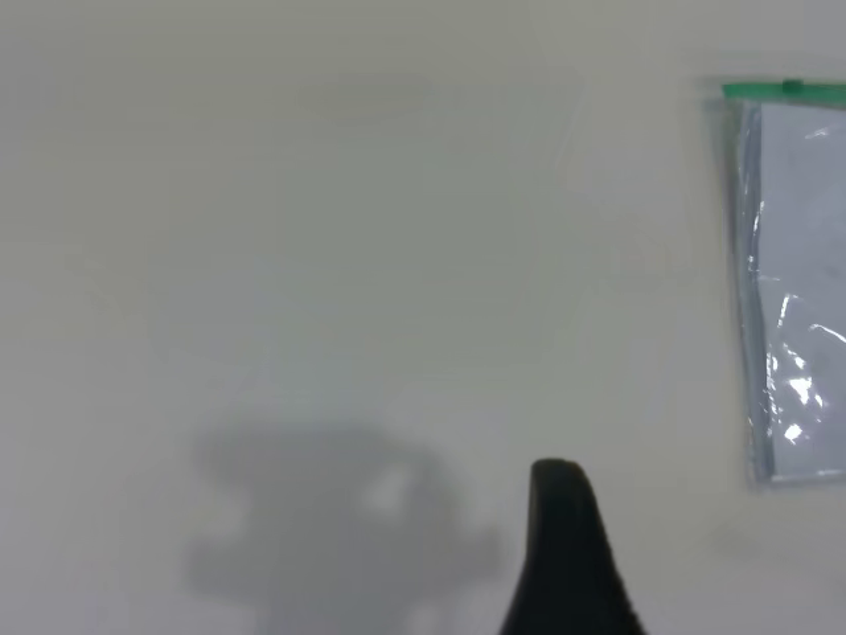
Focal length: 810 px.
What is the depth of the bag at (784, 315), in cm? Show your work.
Actual size: about 24.7 cm
Endpoints: (784, 81), (784, 483)
Size in pixels = 483 - 81 = 402 px
Depth = focal length * actual size / size in pixels = 810 * 24.7 / 402 = 49.8 cm
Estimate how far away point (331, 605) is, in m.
0.429
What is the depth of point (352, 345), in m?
0.458
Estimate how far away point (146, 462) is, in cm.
43.6
